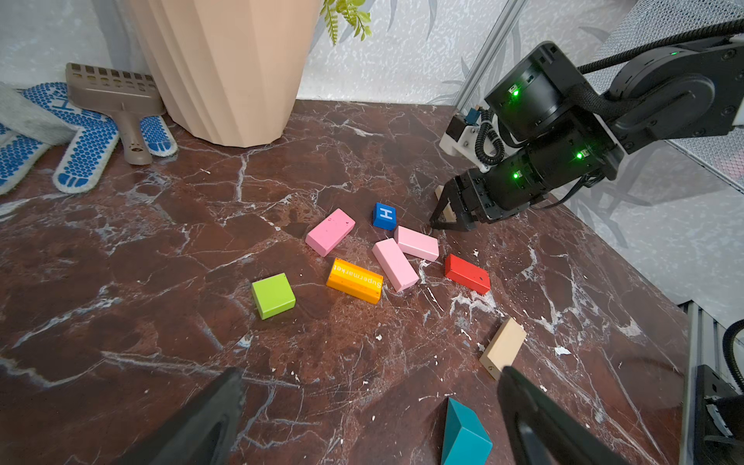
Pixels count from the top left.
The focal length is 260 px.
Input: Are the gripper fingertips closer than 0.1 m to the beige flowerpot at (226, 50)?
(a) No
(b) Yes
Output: a
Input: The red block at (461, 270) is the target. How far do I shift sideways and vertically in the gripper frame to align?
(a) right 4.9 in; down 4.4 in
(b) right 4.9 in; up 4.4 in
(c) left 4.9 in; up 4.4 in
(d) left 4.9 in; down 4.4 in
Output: a
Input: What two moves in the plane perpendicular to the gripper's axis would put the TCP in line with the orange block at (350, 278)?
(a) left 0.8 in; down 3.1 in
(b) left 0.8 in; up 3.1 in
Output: a
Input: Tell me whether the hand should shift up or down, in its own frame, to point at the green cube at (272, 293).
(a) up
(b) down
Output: b
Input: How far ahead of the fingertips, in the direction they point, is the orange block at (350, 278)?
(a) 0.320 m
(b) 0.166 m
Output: b
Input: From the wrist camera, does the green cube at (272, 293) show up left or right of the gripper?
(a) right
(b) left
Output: b
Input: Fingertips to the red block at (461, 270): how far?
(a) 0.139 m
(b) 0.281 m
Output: b
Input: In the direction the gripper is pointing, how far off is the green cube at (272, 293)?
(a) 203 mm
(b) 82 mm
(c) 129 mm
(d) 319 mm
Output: c
